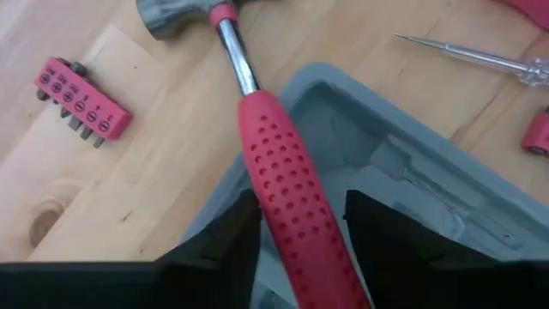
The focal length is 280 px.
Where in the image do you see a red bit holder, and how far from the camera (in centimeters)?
[82,98], 14.0 centimeters

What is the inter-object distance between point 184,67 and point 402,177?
123mm

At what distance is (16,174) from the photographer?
0.495 feet

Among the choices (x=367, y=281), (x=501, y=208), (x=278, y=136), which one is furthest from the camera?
(x=501, y=208)

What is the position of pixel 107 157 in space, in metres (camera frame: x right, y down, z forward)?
(-0.091, 0.000, 0.149)

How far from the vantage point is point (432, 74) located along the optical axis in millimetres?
142

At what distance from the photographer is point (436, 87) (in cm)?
14.2

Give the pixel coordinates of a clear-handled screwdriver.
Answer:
[471,58]

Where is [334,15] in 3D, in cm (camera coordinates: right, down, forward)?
(3.0, -7.4, 14.4)

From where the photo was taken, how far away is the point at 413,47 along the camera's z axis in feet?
0.468

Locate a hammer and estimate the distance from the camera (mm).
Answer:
[277, 175], 98 mm

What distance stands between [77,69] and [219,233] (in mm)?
131

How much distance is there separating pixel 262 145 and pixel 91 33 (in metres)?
0.123

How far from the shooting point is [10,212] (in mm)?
151

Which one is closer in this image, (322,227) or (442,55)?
(322,227)

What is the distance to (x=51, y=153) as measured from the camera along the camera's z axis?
0.492ft

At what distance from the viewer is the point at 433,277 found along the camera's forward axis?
0.055 metres

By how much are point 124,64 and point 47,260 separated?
0.115 m

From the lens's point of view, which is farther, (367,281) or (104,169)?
(104,169)

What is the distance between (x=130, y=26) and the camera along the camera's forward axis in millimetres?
148
